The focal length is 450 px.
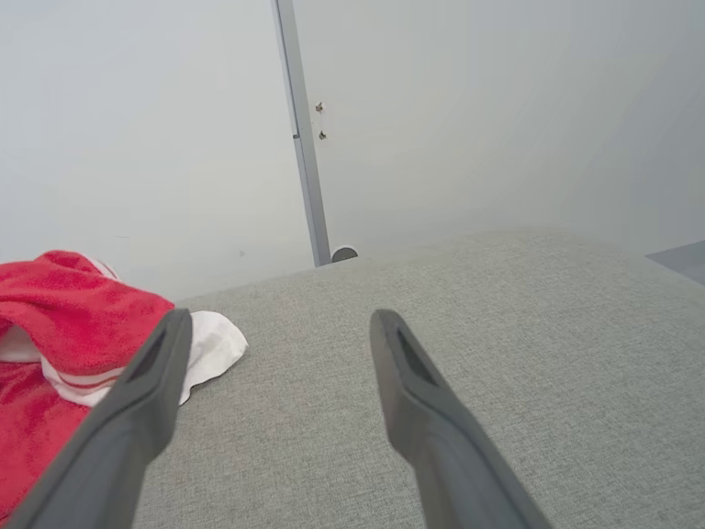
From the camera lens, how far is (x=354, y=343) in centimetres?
33.1

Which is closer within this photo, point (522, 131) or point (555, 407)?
point (555, 407)

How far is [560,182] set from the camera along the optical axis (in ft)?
2.607

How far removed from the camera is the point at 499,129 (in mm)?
723

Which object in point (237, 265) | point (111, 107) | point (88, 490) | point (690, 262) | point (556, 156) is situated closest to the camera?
point (88, 490)

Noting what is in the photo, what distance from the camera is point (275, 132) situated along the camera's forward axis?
57.1 cm

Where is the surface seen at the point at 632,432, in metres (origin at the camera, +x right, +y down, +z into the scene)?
(0.139, 0.084, 0.255)

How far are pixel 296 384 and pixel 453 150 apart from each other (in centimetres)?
52.2

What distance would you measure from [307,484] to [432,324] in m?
0.151

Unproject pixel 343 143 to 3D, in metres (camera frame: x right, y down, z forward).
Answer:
(-0.013, -0.174, 0.659)

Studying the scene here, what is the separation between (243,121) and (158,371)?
0.516m

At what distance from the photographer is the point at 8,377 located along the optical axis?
0.768 ft

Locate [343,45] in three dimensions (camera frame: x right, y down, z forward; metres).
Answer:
(-0.011, -0.292, 0.601)

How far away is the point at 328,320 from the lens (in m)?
0.357

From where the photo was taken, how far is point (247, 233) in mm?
610

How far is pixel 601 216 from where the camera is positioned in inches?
33.46

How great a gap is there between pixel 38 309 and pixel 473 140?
0.638 meters

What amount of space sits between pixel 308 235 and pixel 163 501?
44.9 centimetres

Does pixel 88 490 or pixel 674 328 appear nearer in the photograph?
pixel 88 490

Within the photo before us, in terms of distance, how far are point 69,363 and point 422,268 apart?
0.963ft

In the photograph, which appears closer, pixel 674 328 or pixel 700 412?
pixel 700 412

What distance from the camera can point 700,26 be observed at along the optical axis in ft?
2.461

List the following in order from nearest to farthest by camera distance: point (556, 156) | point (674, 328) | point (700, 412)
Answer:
point (700, 412) < point (674, 328) < point (556, 156)
